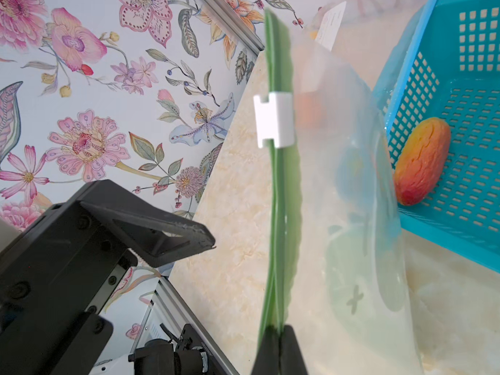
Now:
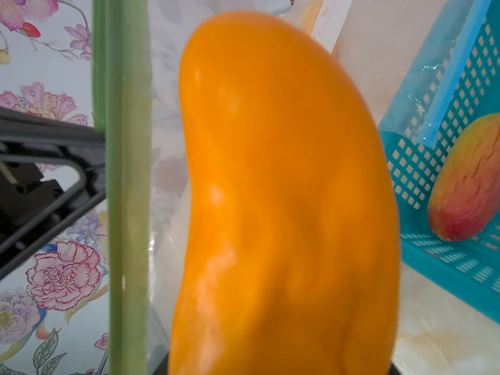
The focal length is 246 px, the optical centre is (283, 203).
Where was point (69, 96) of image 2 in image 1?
[112, 119]
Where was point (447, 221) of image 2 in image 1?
[402, 189]
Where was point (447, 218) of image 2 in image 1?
[402, 187]
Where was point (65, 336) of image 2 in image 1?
hidden
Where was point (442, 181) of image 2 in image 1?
[399, 164]
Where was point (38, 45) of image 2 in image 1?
[91, 81]
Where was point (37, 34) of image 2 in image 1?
[91, 73]
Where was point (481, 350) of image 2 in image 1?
[432, 278]
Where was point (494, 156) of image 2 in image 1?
[430, 144]
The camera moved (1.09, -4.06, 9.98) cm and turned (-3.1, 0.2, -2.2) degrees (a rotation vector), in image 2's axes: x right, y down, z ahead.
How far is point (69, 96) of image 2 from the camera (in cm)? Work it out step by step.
In image 1: (112, 119)
Lens distortion: small, but non-square pixels can throw off triangulation
Estimated depth ≈ 47.0 cm
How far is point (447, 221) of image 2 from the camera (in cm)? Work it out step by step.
In image 1: (402, 189)
Lens distortion: small
Corrected for the turn = (402, 189) rotated by (3.1, -0.2, 2.2) degrees = (402, 180)
Parallax in x = 402 - 447 = -45 px
Pixels from centre = 402 - 283 = 119 px
Depth = (focal length · move right - pixels from centre · move ahead) / parallax = (246 · 1.09 - 119 · 9.98) / (-45) = (268.14 - 1187.62) / (-45) = -919.48 / (-45) = 20.4 cm
